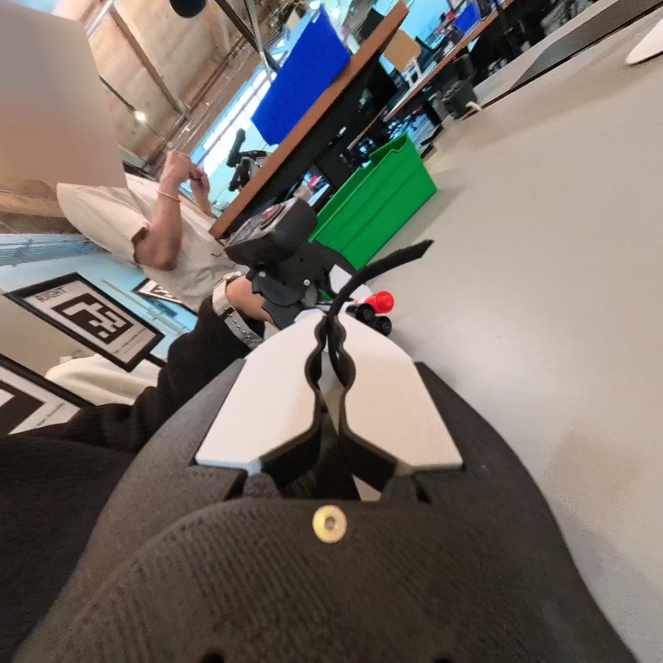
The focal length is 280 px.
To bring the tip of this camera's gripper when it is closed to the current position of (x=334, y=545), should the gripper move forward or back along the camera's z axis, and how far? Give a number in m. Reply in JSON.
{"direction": "back", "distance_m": 0.098}

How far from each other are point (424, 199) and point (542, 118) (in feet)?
0.550

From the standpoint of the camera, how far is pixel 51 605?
0.180 m

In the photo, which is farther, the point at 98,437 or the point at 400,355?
the point at 98,437

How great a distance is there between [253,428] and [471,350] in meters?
0.188

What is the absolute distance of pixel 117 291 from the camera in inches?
179.15

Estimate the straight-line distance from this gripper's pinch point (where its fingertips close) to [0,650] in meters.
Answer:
0.267

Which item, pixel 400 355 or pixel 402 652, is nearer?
pixel 402 652

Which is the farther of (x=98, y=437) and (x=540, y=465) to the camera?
(x=98, y=437)

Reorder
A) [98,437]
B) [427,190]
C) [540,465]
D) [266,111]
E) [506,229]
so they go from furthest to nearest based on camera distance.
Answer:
[266,111], [427,190], [98,437], [506,229], [540,465]

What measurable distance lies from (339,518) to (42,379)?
3.283ft

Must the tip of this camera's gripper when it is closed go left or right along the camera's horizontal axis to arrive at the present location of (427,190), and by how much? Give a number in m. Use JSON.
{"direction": "right", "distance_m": 0.161}

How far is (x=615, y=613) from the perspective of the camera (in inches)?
3.76

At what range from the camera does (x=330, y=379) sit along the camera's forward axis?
1.119 feet

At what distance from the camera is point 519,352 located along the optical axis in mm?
181

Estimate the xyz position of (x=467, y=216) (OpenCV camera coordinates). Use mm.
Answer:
(166, -140, 339)

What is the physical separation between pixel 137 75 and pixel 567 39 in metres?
5.311

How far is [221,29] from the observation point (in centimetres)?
404.9

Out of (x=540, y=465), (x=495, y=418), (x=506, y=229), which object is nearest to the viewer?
(x=540, y=465)

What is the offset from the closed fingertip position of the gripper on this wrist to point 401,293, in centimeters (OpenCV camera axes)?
(8.6, -3.9, 19.6)

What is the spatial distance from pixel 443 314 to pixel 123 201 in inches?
36.95

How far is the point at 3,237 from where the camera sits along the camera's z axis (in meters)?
3.218

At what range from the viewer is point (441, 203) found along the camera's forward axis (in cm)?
42.7

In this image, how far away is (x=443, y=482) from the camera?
0.062 m

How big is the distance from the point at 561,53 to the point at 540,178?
0.361 metres

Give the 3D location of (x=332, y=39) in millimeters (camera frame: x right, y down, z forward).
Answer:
(3, -667, 635)

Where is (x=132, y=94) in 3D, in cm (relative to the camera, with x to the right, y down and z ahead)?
(-277.2, -330.2, 388.0)
